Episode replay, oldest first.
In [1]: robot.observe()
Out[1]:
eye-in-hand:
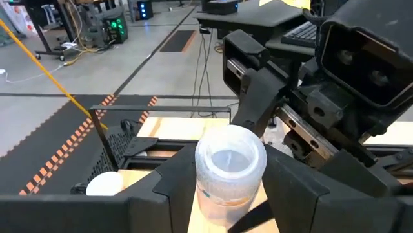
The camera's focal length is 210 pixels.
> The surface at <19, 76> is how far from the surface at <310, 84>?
roughly 4.09 m
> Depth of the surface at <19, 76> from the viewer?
roughly 3.03 m
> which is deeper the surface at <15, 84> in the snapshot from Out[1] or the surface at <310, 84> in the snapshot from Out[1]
the surface at <15, 84> in the snapshot from Out[1]
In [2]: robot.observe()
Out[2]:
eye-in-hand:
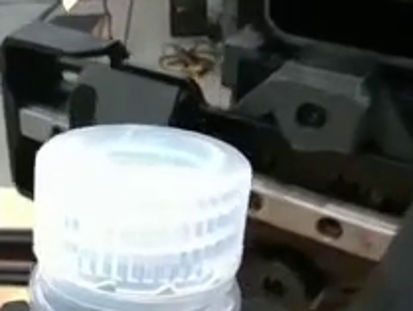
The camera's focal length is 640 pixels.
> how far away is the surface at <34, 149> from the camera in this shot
roughly 0.19 m
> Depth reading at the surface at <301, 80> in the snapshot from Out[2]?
roughly 0.16 m
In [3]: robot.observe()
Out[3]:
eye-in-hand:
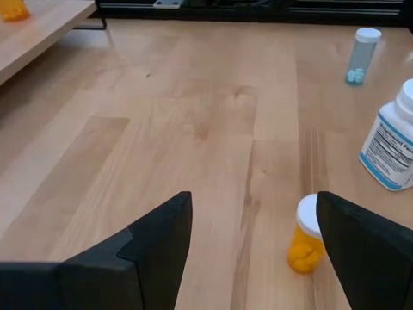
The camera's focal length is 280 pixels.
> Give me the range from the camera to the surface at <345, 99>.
roughly 0.32 m
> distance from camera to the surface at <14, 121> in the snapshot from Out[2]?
roughly 0.19 m
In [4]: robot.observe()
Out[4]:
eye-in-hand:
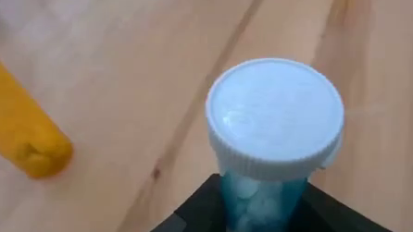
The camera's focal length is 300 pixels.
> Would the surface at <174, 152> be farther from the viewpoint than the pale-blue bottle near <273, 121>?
yes
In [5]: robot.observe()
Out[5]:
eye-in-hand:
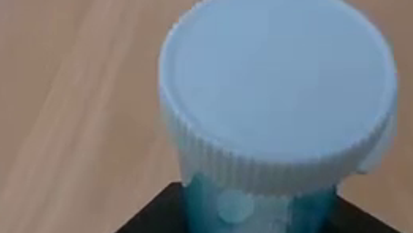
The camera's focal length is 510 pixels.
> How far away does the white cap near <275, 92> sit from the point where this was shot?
roughly 0.05 m
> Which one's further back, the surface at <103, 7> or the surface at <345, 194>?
the surface at <103, 7>
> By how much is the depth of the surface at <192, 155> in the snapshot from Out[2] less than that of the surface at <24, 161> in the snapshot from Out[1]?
1.53 m
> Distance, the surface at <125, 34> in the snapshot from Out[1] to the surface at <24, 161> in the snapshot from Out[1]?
roughly 3.31 m
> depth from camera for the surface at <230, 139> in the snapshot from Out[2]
roughly 0.17 m
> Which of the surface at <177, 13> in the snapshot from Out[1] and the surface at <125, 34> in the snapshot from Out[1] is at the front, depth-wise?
the surface at <125, 34> in the snapshot from Out[1]
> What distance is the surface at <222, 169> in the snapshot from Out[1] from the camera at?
roughly 0.09 m
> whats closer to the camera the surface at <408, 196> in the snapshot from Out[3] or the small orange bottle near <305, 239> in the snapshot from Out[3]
the small orange bottle near <305, 239> in the snapshot from Out[3]
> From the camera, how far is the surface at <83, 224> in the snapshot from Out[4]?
roughly 0.11 m
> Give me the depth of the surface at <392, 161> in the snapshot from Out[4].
roughly 0.11 m
